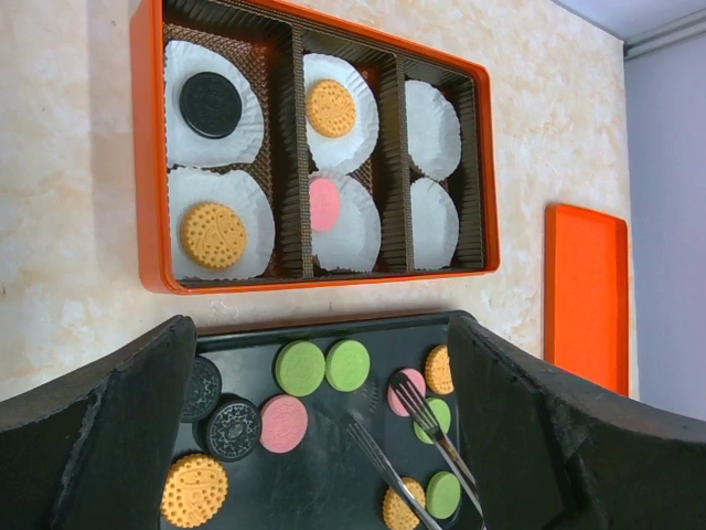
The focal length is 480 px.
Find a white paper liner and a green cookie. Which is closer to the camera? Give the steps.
White paper liner: at (199, 151), depth ≈ 34.4 cm
Green cookie: at (299, 361), depth ≈ 38.5 cm
Comparison: 34.4 < 38.5
Closer to the camera: white paper liner
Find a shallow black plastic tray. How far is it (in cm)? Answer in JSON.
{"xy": [309, 488], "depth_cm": 39.5}
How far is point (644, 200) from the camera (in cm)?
80.0
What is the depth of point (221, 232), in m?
0.345
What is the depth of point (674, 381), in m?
0.762
